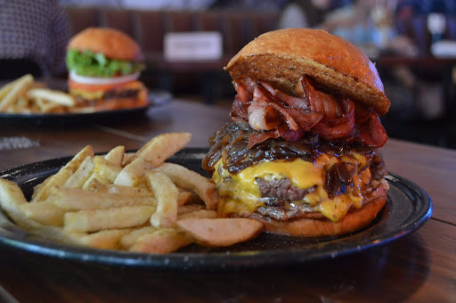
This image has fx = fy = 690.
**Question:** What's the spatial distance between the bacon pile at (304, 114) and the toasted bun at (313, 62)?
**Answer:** 4 cm

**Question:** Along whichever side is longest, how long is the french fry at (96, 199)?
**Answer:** 7 cm

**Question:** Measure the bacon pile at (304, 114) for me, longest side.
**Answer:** 11 cm

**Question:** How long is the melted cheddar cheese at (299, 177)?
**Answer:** 11 cm

